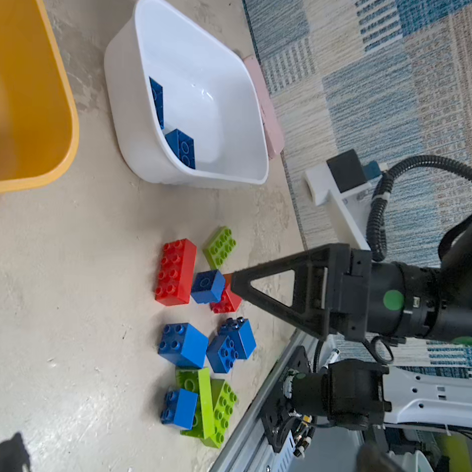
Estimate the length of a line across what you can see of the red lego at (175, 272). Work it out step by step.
Real span ≈ 6.8 cm
Edges: (170, 305), (181, 239)
Span in pixels = √((181 − 170)² + (305 − 239)²) = 67 px
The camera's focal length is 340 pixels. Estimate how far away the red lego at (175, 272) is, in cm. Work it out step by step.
Depth = focal length × real span / span in pixels = 340 × 6.8 / 67 = 34.5 cm
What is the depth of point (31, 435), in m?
0.230
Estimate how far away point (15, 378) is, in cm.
22.7
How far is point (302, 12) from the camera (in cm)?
66.0
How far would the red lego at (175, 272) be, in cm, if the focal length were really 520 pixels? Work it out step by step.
Depth = focal length × real span / span in pixels = 520 × 6.8 / 67 = 52.8 cm
